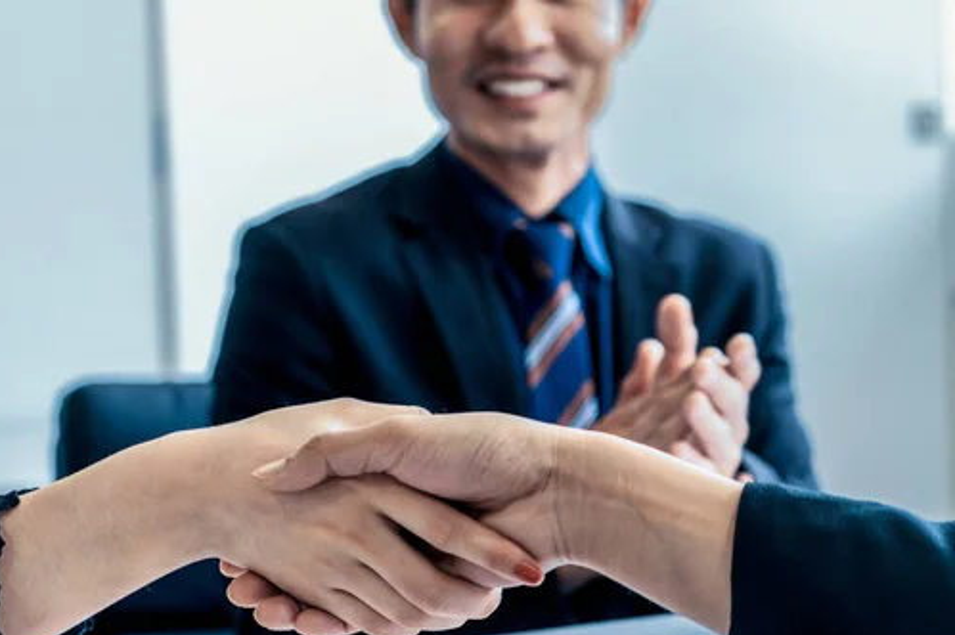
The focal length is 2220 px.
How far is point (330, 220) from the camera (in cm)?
160.1
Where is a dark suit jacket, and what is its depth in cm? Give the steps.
Location: (456, 343)
Opposite edges: (232, 320), (783, 349)
Apparent size = √((783 − 232)² + (349 − 320)²) = 552 px
Real size ≈ 38.9 cm
Distance from the camera = focal length × real size / apparent size = 2220 × 38.9 / 552 = 156.4 cm
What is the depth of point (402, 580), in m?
1.074
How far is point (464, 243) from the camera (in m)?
1.593
